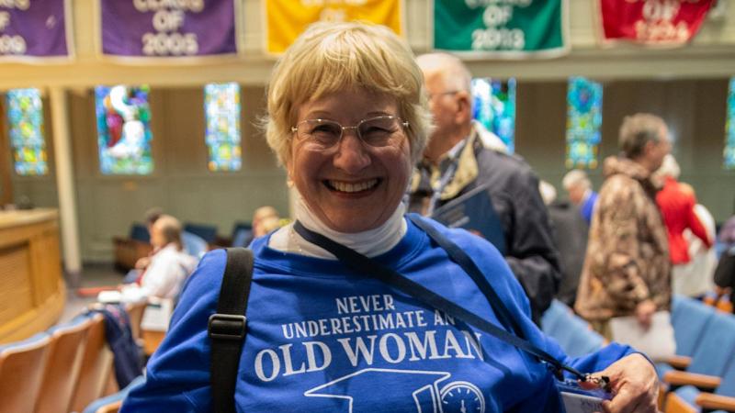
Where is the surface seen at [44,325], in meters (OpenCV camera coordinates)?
(-3.68, 1.35, 6.23)

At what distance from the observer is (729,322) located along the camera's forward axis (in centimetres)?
343

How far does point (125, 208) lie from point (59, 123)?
13.2 ft

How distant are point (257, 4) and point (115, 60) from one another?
188cm

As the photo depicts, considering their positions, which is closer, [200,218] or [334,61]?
[334,61]

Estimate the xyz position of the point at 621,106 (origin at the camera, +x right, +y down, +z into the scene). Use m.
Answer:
(5.46, -2.16, 11.78)

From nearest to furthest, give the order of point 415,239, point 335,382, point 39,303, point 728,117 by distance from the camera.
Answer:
point 335,382 < point 415,239 < point 39,303 < point 728,117

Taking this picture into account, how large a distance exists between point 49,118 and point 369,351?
41.2 feet

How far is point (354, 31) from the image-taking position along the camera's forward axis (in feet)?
3.41

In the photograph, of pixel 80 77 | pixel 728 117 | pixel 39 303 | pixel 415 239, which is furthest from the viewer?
pixel 728 117

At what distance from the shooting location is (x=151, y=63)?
687 centimetres

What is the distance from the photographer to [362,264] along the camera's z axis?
108 cm

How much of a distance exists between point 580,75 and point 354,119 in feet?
22.8

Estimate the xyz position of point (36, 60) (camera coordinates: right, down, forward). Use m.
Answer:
(-4.09, -1.81, 6.77)

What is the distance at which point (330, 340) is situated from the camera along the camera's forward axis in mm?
1019

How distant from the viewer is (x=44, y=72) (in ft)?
24.2

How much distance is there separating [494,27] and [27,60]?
5765 mm

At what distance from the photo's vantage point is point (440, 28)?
22.1 feet

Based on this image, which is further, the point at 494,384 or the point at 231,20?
the point at 231,20

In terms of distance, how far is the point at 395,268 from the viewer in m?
1.12

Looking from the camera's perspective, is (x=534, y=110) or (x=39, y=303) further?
(x=534, y=110)

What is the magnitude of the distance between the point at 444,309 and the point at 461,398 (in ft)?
0.55

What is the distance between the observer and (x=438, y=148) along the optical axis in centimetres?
202
